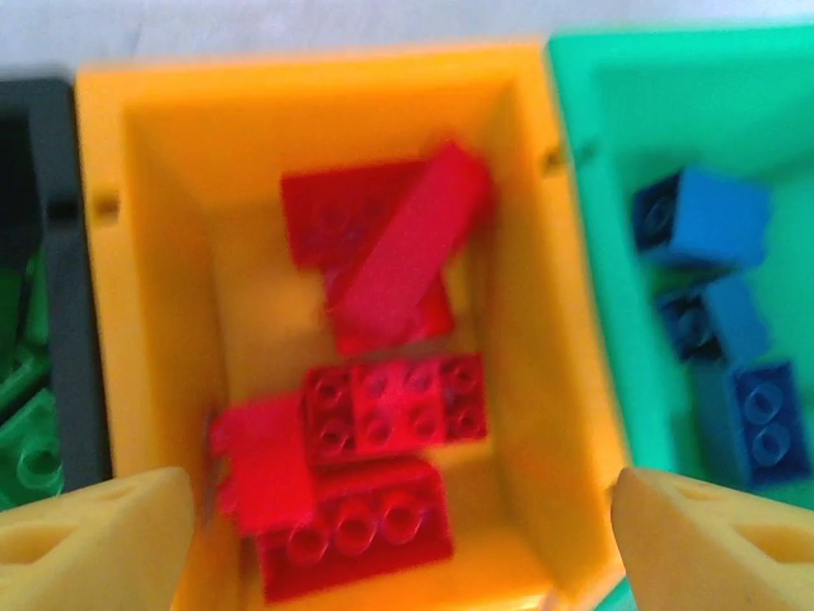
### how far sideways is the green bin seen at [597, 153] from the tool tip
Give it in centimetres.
5.2 right

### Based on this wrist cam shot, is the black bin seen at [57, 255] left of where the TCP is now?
Yes

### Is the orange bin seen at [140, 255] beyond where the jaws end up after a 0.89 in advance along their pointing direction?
Yes

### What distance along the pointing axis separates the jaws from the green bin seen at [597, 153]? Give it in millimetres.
70

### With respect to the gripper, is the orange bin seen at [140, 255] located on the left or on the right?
left

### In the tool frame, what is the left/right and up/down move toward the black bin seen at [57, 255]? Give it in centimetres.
7.9 left and 3.3 up

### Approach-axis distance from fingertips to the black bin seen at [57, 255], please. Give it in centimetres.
3.9

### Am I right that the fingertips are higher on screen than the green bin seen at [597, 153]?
No

